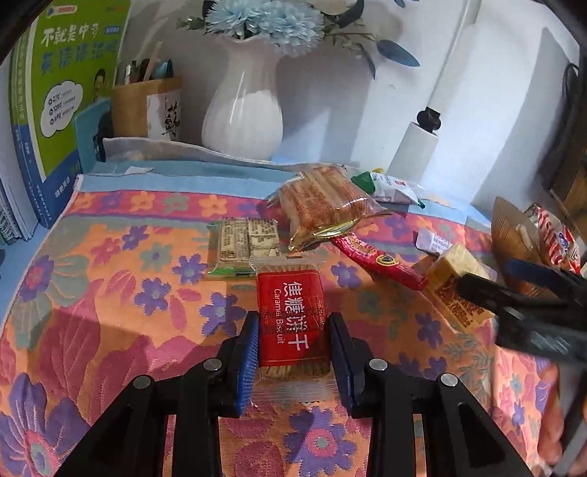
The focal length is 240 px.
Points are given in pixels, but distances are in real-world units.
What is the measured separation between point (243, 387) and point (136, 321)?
0.09 metres

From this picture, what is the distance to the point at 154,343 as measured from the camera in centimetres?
11.4

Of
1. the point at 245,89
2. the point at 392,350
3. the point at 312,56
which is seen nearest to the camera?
the point at 392,350

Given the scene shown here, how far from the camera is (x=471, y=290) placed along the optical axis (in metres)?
0.13

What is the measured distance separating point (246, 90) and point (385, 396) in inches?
10.07

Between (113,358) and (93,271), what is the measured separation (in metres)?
0.07

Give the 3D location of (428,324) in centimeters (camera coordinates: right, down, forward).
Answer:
(11.2, 6.9, 16.7)

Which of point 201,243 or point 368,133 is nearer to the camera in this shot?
point 201,243

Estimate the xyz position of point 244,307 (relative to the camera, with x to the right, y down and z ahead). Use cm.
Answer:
(-3.2, 4.4, 14.8)

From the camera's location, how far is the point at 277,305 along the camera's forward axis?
0.12 metres

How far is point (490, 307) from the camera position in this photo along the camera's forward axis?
10.5 centimetres

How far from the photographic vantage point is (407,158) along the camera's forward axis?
283mm

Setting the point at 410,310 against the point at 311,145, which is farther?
the point at 311,145

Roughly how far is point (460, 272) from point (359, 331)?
0.09 metres

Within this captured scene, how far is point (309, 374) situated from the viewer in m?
0.10

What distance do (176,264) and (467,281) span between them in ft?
0.68

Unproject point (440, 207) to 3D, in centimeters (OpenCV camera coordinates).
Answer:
(19.3, -4.5, 27.1)

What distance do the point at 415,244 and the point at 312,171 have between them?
5.08 inches

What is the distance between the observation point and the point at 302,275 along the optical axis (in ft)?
0.43

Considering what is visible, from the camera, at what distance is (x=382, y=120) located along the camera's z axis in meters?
0.31

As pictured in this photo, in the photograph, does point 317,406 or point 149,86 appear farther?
point 149,86

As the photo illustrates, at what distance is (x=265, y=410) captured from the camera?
10.3cm

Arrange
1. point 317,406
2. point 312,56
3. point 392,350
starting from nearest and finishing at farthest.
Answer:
point 317,406 < point 392,350 < point 312,56
